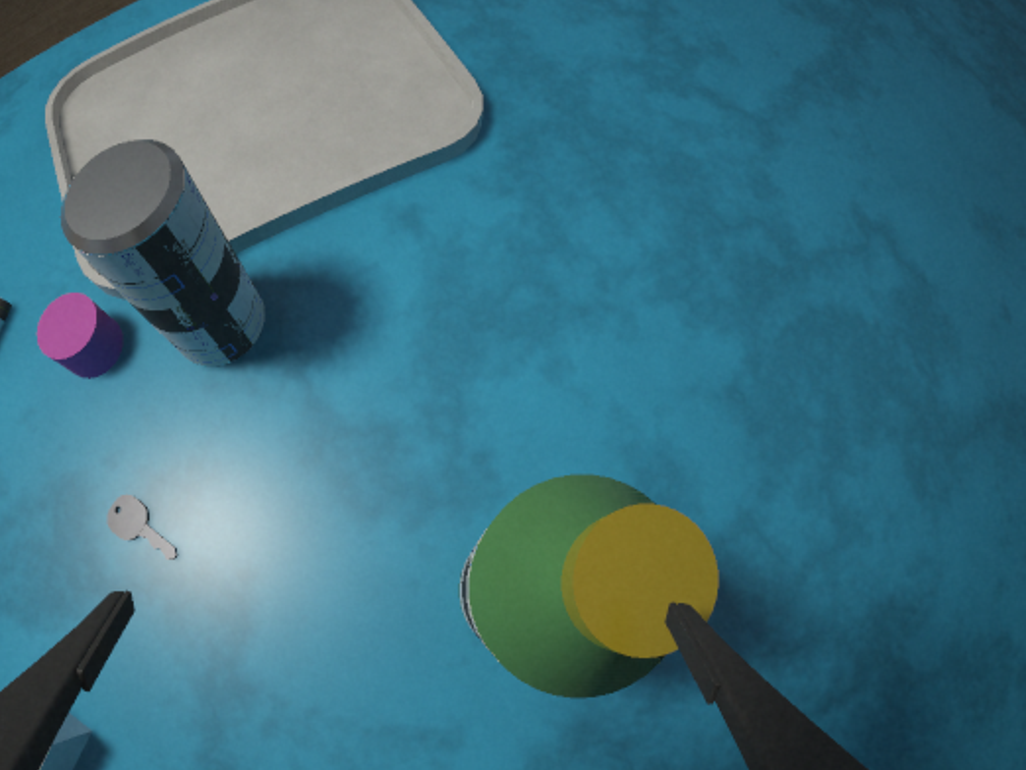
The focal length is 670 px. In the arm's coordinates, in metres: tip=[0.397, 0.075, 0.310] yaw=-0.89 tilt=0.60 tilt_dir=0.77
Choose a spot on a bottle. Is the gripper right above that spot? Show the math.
Bottle: pixel (598, 584)
Spot straight below the gripper: (428, 601)
Offset right in the image ≈ 0.036 m
Offset up in the image ≈ 0.004 m
Image right, in the arm's axes = (cos(yaw), sin(yaw)) = (cos(-0.89), sin(-0.89)) = (0.629, -0.777)
Image up, in the arm's axes = (-sin(yaw), cos(yaw)) = (0.777, 0.629)
Move = offset right × image right + offset up × image up = 0.036 × (0.629, -0.777) + 0.004 × (0.777, 0.629) = (0.026, -0.025) m
Target = tip + move = (0.397, 0.075) + (0.026, -0.025) = (0.423, 0.050) m
Distance to move = √(0.026² + (-0.025)²) = 0.036 m
Lined up (within 0.02 m)? 0.036 ≥ 0.02, so no
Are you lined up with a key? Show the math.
Key: pixel (136, 525)
Spot straight below the gripper: (428, 601)
Offset right in the image ≈ -0.151 m
Offset up in the image ≈ 0.032 m
Image right, in the arm's axes = (cos(yaw), sin(yaw)) = (cos(-0.89), sin(-0.89)) = (0.629, -0.777)
Image up, in the arm's axes = (-sin(yaw), cos(yaw)) = (0.777, 0.629)
Move = offset right × image right + offset up × image up = -0.151 × (0.629, -0.777) + 0.032 × (0.777, 0.629) = (-0.070, 0.137) m
Target = tip + move = (0.397, 0.075) + (-0.070, 0.137) = (0.327, 0.212) m
Distance to move = √((-0.070)² + 0.137²) = 0.154 m
Lined up (within 0.02 m)? 0.154 ≥ 0.02, so no
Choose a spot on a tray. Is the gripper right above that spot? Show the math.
Tray: pixel (278, 97)
Spot straight below the gripper: (428, 601)
Offset right in the image ≈ -0.099 m
Offset up in the image ≈ 0.302 m
Image right, in the arm's axes = (cos(yaw), sin(yaw)) = (cos(-0.89), sin(-0.89)) = (0.629, -0.777)
Image up, in the arm's axes = (-sin(yaw), cos(yaw)) = (0.777, 0.629)
Move = offset right × image right + offset up × image up = -0.099 × (0.629, -0.777) + 0.302 × (0.777, 0.629) = (0.172, 0.267) m
Target = tip + move = (0.397, 0.075) + (0.172, 0.267) = (0.569, 0.342) m
Distance to move = √(0.172² + 0.267²) = 0.318 m
Lined up (within 0.02 m)? 0.318 ≥ 0.02, so no
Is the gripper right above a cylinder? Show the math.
Cylinder: pixel (79, 336)
Spot straight below the gripper: (428, 601)
Offset right in the image ≈ -0.183 m
Offset up in the image ≈ 0.125 m
Image right, in the arm's axes = (cos(yaw), sin(yaw)) = (cos(-0.89), sin(-0.89)) = (0.629, -0.777)
Image up, in the arm's axes = (-sin(yaw), cos(yaw)) = (0.777, 0.629)
Move = offset right × image right + offset up × image up = -0.183 × (0.629, -0.777) + 0.125 × (0.777, 0.629) = (-0.018, 0.221) m
Target = tip + move = (0.397, 0.075) + (-0.018, 0.221) = (0.379, 0.296) m
Distance to move = √((-0.018)² + 0.221²) = 0.222 m
Lined up (within 0.02 m)? 0.222 ≥ 0.02, so no
